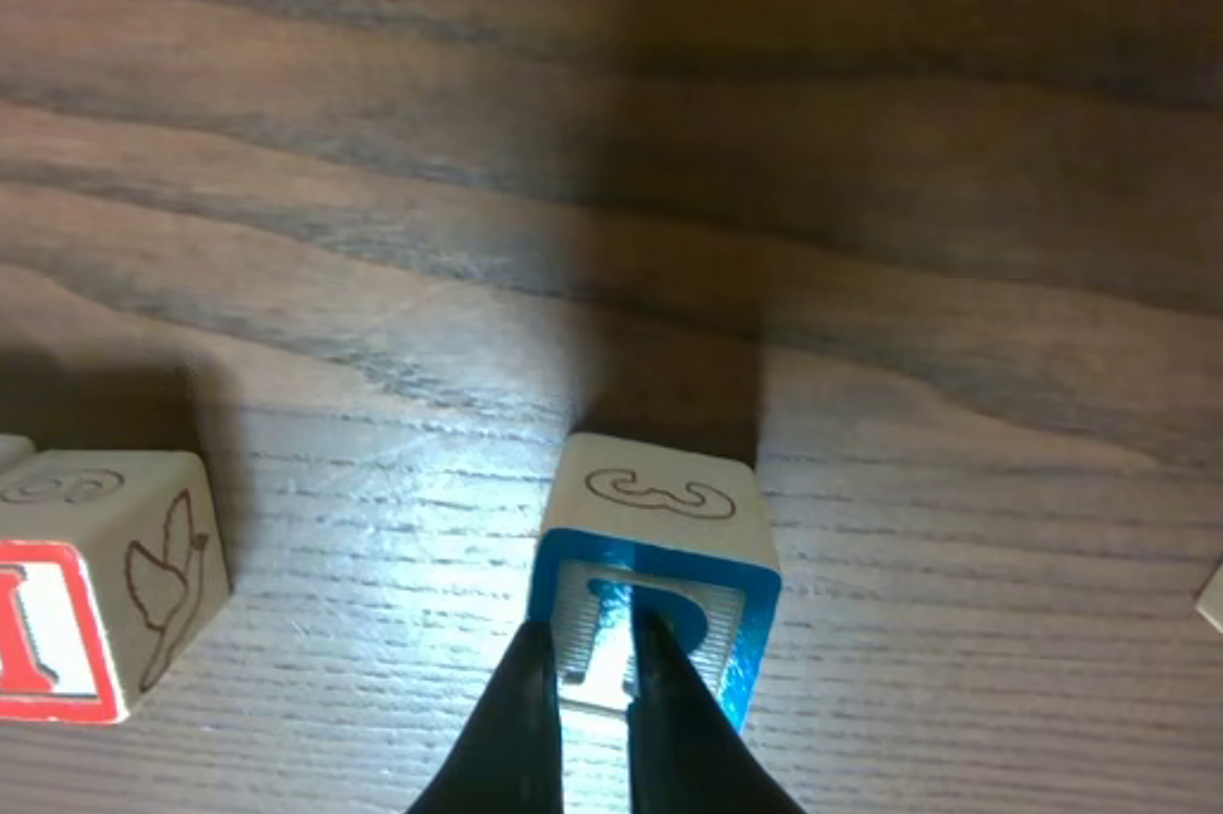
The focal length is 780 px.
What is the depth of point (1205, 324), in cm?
10.5
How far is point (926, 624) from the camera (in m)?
0.125
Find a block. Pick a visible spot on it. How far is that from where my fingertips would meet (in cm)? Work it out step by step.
Where the fingertips would meet: at (569, 682), depth: about 9.5 cm
Block: at (58, 577), depth: about 10.2 cm
Forward = object depth - fingertip depth = 10.2 - 9.5 = 0.7 cm
Right of the fingertips: about -6.8 cm
Down from the fingertips: about -1.1 cm
Total distance = sqrt(forward^2 + right^2 + down^2) = sqrt(0.7^2 + (-6.8)^2 + (-1.1)^2) = 6.9 cm
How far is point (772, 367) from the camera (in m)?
0.114
